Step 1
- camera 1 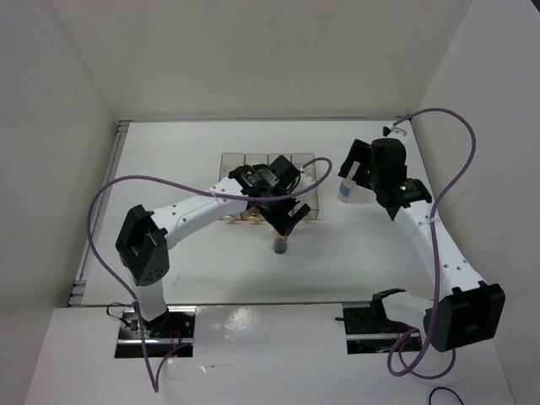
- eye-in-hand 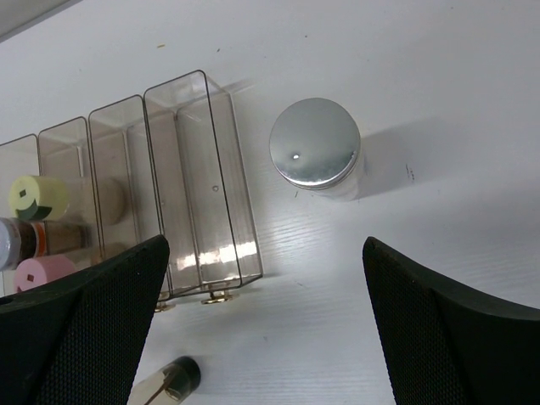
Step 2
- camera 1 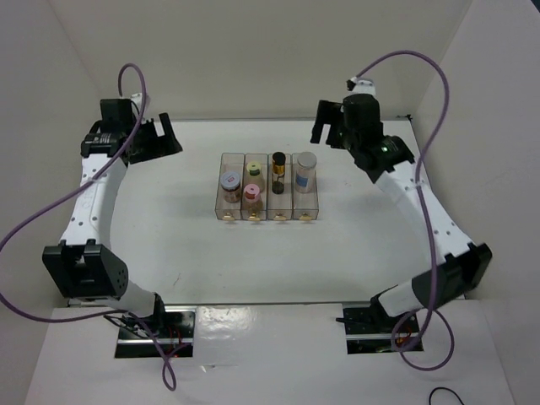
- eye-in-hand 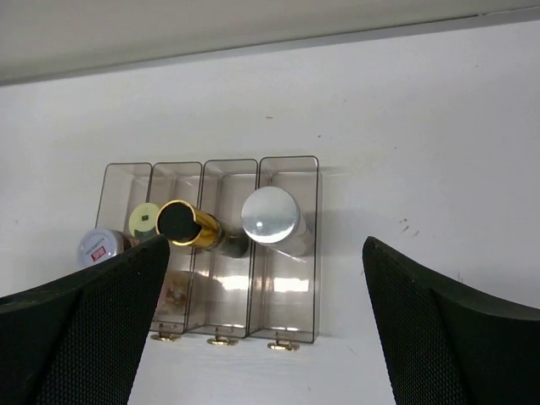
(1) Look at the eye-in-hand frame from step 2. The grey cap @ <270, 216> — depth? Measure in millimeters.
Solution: 324 millimetres
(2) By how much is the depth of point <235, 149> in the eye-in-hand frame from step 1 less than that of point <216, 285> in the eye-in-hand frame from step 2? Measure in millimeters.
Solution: 86 millimetres
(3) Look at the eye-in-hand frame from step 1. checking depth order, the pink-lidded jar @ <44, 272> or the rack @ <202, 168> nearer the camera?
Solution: the pink-lidded jar
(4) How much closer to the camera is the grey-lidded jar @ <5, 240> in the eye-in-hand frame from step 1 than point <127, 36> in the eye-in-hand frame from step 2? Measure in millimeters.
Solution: 204 millimetres
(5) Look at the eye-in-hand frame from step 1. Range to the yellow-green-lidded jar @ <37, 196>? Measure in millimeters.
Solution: 337 millimetres
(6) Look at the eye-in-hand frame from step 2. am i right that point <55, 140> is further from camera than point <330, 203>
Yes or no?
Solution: yes
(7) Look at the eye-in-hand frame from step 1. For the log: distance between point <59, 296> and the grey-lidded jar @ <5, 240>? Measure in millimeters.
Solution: 369 millimetres
